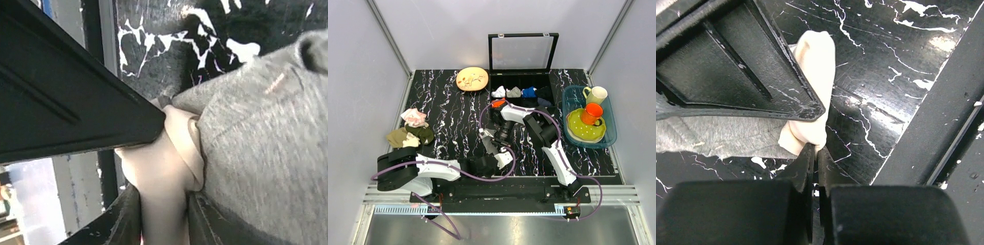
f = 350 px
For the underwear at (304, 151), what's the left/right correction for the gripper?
Right by 3.9 cm
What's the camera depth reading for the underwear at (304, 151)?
9.4 cm
